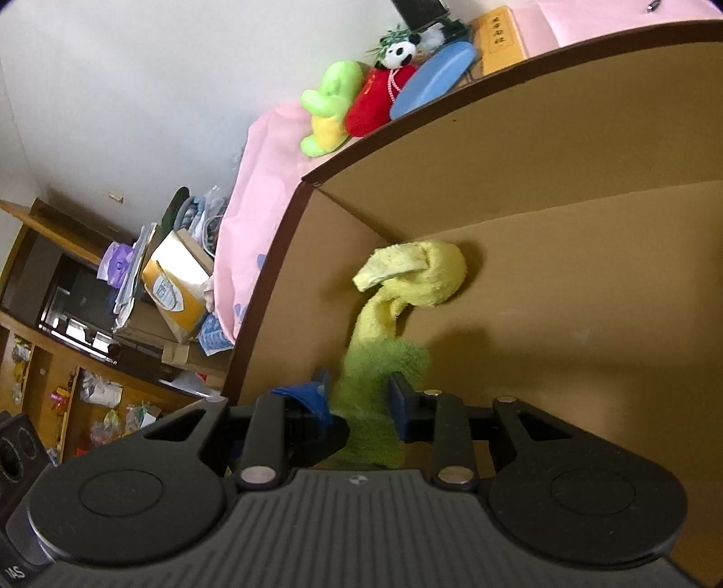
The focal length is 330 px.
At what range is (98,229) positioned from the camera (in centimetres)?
168.4

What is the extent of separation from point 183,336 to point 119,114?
709 mm

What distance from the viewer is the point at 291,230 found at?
9.67 inches

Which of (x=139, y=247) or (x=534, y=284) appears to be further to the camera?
(x=139, y=247)

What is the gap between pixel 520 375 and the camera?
0.176 m

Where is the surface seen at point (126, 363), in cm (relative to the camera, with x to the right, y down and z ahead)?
(-242.0, 70.7, 282.2)

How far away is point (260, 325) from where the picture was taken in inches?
8.83

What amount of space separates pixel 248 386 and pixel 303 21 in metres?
0.593

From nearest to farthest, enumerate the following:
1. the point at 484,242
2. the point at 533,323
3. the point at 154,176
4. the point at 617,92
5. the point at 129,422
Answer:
the point at 617,92
the point at 533,323
the point at 484,242
the point at 154,176
the point at 129,422

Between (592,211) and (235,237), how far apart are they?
1.941 ft

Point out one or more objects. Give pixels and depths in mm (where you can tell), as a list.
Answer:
- green-yellow plush [329, 108]: 460 mm
- open cardboard box [564, 149]: 157 mm
- panda plush [400, 52]: 389 mm
- green fuzzy cloth [374, 398]
- red plush [377, 102]: 431 mm
- pale yellow towel [416, 276]: 215 mm

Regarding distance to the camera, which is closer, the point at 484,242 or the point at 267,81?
the point at 484,242

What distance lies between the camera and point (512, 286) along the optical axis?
8.02 inches

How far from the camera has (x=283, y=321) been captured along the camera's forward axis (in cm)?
23.5

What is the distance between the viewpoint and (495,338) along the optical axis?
199mm

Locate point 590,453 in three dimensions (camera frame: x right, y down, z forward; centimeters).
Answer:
(5.0, 3.5, 5.5)

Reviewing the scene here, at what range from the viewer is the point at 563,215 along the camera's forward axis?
0.634 ft

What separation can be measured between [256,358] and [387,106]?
39.6 cm
